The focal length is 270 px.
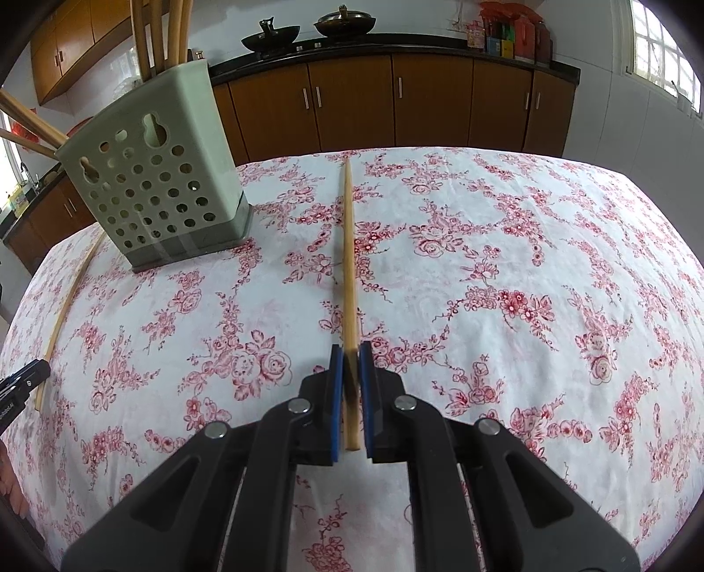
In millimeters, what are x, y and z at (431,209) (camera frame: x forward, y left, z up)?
(200, -63, 61)

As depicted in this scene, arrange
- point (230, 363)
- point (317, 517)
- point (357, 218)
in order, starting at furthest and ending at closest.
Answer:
point (357, 218)
point (230, 363)
point (317, 517)

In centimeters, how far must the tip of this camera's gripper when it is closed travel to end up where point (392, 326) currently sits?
2.7

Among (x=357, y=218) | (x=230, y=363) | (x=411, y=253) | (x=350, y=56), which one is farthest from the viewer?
(x=350, y=56)

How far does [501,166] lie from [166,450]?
381 millimetres

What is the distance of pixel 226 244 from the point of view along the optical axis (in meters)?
0.188

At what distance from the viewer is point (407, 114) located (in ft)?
3.529

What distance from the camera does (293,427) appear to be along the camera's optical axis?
2.63 inches

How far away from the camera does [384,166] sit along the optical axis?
25.0 centimetres

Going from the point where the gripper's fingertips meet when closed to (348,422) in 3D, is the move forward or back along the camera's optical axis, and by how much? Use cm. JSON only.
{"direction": "back", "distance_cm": 2.6}

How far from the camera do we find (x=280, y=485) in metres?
0.046

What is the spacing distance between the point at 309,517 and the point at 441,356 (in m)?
0.096

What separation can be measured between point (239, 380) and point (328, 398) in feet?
0.215

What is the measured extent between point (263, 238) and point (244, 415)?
129 millimetres

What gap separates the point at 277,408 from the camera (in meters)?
0.073

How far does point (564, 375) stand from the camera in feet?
0.340

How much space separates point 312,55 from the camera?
825 millimetres

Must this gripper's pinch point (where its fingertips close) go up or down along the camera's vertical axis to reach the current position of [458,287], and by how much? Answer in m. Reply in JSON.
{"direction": "up", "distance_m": 0.036}

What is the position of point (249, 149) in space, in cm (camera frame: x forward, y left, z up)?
(114.3, 50.2, 67.9)

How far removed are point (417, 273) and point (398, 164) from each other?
150mm

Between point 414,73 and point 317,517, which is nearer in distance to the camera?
point 317,517

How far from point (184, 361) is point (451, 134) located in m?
1.445

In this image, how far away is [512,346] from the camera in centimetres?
12.0

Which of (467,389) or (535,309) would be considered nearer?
(467,389)

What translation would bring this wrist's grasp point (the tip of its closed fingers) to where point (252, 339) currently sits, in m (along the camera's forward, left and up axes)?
(0.009, 0.054, 0.008)

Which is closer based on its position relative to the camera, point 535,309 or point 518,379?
point 518,379

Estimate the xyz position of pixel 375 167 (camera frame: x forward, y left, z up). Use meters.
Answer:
(0.251, -0.024, 0.119)
